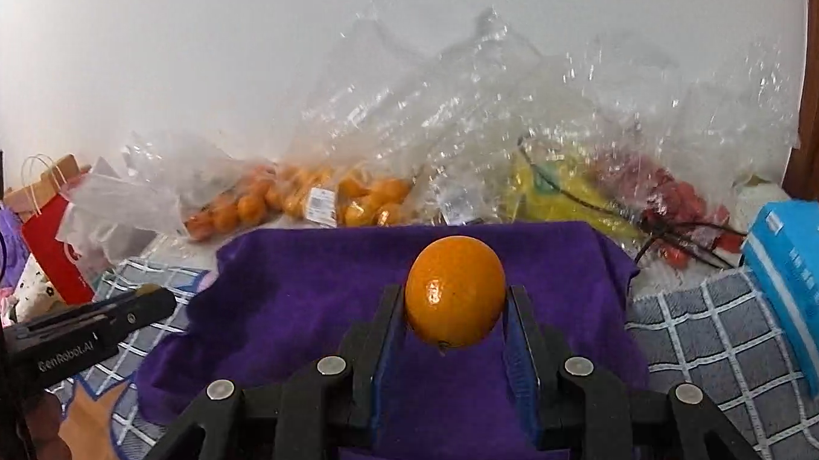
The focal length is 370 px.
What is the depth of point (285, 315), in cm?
29.0
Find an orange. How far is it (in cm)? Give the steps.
Location: (455, 280)
Opposite edges: (405, 291), (505, 291)
Apparent size = 505 - 405 = 100 px
Real size ≈ 3.0 cm
Depth = focal length · real size / apparent size = 370 · 3.0 / 100 = 11.1 cm
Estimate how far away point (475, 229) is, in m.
0.31
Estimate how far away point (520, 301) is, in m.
0.10
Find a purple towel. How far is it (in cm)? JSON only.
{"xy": [282, 304], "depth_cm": 30.2}
